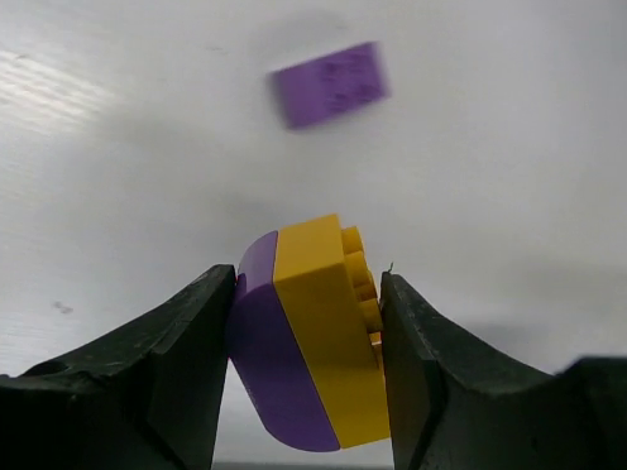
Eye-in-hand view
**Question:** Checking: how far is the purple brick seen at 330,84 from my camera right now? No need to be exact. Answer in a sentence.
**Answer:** It's 0.26 metres away.

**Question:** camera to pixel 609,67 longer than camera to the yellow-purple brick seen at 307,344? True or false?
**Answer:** true

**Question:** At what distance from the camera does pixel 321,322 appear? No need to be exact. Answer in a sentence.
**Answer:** The camera is 0.13 metres from pixel 321,322.

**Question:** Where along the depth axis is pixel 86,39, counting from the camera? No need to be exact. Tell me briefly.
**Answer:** 0.24 metres.

